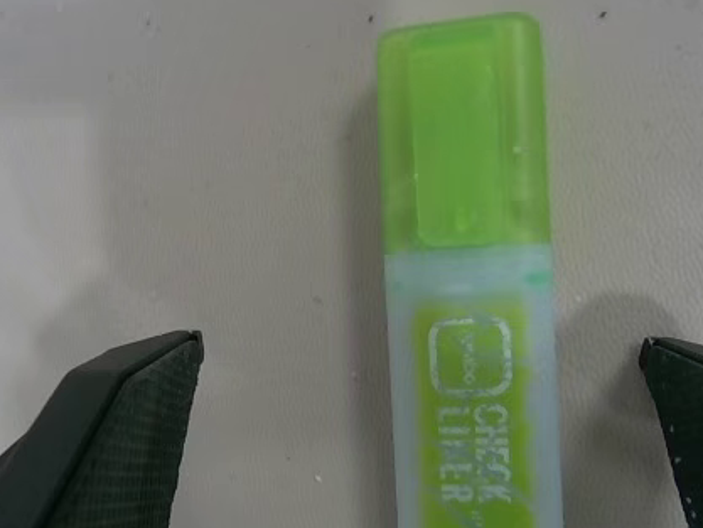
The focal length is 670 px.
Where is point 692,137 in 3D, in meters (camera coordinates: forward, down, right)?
(0.103, -0.020, 0.053)

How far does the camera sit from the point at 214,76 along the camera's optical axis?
12.8 centimetres

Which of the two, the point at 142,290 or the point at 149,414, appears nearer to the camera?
the point at 149,414

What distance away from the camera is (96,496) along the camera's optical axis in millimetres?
66

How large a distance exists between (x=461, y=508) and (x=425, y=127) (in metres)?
0.053

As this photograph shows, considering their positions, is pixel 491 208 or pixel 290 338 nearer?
pixel 491 208

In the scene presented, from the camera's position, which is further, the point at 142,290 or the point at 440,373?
the point at 142,290

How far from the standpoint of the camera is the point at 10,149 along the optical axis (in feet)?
0.475

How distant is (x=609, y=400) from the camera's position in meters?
0.103

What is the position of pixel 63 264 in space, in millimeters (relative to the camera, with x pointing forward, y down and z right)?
(138, 0, -59)

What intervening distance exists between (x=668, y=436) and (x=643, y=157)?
0.044 meters

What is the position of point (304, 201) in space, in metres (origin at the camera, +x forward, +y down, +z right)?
(0.121, -0.011, -0.008)

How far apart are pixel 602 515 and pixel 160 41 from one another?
4.62 inches

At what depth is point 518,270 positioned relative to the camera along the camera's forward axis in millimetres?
88

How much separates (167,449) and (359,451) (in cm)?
3.9

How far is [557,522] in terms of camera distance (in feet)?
0.292

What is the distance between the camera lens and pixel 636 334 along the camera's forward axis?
10.3cm

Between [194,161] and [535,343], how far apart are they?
74mm

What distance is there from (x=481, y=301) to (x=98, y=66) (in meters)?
0.095

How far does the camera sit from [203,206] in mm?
128

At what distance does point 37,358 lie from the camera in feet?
0.458
